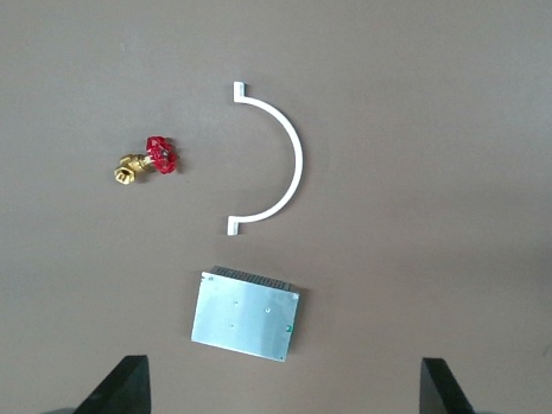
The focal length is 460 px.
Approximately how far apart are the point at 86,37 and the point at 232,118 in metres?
0.220

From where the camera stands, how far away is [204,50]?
1.983 feet

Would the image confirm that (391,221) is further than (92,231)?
No

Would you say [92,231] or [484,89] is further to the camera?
[92,231]

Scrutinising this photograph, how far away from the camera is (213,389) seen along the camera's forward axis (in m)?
0.670

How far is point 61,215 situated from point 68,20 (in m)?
0.261

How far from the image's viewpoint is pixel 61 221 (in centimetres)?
66.7

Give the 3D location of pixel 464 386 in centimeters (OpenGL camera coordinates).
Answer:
(26.3, -25.0, -61.7)

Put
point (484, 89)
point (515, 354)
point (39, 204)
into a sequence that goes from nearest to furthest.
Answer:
point (484, 89)
point (515, 354)
point (39, 204)

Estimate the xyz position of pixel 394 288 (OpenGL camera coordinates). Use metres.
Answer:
(0.161, -0.111, -0.612)

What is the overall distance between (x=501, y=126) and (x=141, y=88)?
470mm

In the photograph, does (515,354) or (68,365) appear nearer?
(515,354)

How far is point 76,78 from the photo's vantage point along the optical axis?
24.97 inches

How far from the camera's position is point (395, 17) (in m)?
0.564

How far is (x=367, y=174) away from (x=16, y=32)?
1.649 ft

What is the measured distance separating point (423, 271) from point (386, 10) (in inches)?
13.39

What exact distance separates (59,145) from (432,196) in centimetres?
50.8

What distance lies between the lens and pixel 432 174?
0.584 m

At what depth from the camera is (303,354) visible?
2.110 feet

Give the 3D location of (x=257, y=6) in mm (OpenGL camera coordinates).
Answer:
(-23, 255, -587)

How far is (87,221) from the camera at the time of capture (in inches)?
26.02

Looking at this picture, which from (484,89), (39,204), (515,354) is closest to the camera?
(484,89)

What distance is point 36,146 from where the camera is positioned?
0.656 m
